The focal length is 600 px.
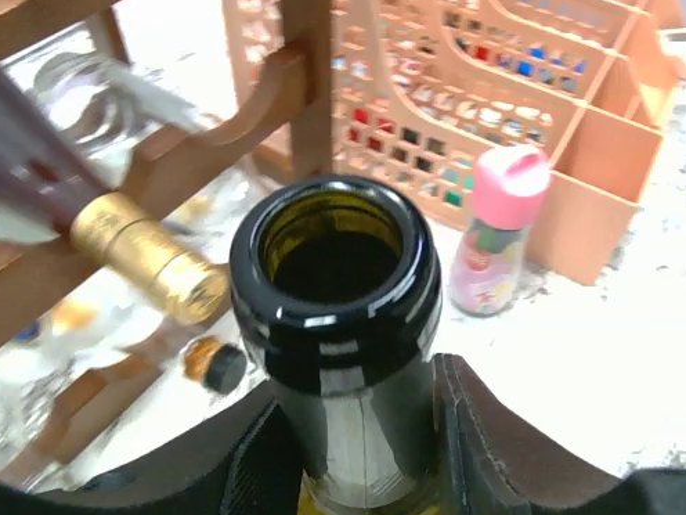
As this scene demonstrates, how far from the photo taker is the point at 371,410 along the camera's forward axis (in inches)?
3.28

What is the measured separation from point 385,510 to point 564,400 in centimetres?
30.0

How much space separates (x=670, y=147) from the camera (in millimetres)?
538

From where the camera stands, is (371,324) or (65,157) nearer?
(371,324)

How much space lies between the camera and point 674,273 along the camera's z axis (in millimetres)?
443

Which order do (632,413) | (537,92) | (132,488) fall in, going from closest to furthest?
(132,488)
(632,413)
(537,92)

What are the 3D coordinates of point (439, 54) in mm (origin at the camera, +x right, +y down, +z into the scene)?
(76, -157, 470)

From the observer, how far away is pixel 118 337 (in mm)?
385

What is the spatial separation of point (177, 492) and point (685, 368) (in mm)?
416

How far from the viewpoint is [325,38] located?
349mm

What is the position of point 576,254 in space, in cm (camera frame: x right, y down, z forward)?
(17.0, -0.3, 42.1)

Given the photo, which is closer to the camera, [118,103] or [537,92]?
[537,92]

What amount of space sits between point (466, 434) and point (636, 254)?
425 millimetres

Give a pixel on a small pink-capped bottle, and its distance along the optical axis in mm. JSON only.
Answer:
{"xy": [495, 229], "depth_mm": 348}

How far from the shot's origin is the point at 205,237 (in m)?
0.442

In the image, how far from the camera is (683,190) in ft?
1.644

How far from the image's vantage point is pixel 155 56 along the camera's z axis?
60.8 centimetres

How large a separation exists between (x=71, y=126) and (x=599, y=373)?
0.422 m
